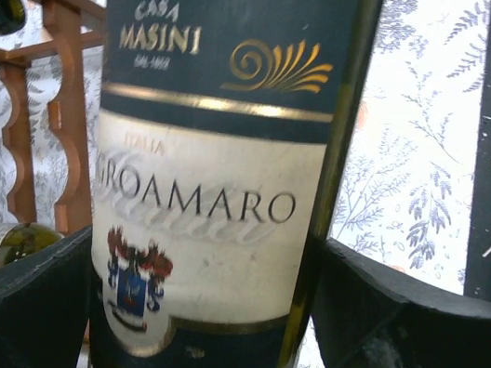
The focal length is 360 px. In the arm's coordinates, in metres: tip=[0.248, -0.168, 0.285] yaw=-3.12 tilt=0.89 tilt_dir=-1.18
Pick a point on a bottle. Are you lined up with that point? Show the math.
Bottle: at (236, 62)
Where the gripper would land if lowered straight down: (199, 236)
Error right in the image ≈ 0.035 m
Error up in the image ≈ 0.051 m
Image right, in the arm's axes = (cos(yaw), sin(yaw)) = (cos(-3.12), sin(-3.12)) = (-1.000, -0.022)
Image up, in the arm's axes = (-sin(yaw), cos(yaw)) = (0.022, -1.000)
Move = error right * image right + error up * image up = 0.035 * (-1.000, -0.022) + 0.051 * (0.022, -1.000) = (-0.034, -0.052) m
New position = tip + move = (0.248, -0.168) + (-0.034, -0.052) = (0.214, -0.220) m
Distance to move = sqrt((-0.034)^2 + (-0.052)^2) = 0.062 m
Lined up (within 0.02 m)? 0.062 >= 0.02, so no
